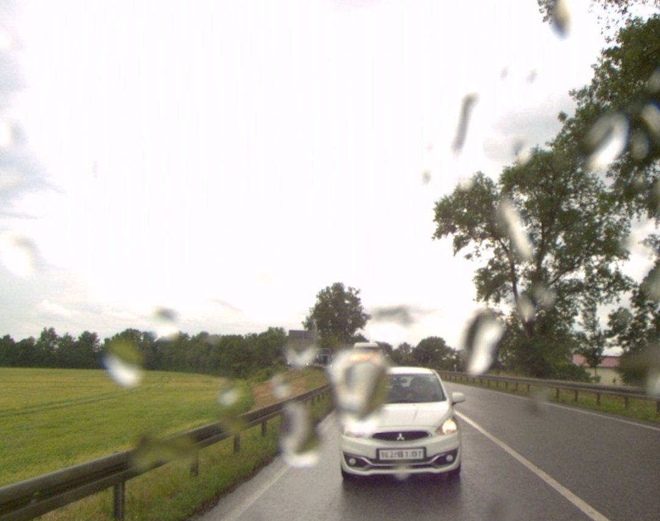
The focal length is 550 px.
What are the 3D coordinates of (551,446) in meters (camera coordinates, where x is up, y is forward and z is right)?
(-3.43, 9.51, 4.20)

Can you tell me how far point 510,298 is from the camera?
52.2 m

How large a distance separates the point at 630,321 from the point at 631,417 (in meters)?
44.1

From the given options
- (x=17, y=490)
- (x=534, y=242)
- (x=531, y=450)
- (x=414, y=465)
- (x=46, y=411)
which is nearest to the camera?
(x=414, y=465)

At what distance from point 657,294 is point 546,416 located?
40.6 metres

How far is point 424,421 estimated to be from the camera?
23.7ft

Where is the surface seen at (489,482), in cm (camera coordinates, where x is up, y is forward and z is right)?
(-298, 691, 219)

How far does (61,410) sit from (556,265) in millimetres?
41613

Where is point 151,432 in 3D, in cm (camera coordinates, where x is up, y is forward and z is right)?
(-763, 2492, -762)

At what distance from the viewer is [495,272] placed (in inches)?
2166

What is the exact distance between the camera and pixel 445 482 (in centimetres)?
716

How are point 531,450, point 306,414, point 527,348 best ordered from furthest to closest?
point 527,348, point 306,414, point 531,450

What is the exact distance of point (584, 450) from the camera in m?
9.05

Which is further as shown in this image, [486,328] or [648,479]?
[486,328]

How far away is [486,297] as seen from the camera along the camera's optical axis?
51.8 meters

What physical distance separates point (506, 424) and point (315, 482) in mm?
7641

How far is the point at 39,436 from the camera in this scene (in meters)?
24.5

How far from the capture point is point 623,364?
172ft

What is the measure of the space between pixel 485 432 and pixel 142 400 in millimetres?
43069

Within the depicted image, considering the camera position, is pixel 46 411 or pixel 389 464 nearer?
pixel 389 464

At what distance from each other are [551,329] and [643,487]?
4773 centimetres

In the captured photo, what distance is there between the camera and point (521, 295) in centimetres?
5249

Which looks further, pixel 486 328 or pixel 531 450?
pixel 486 328
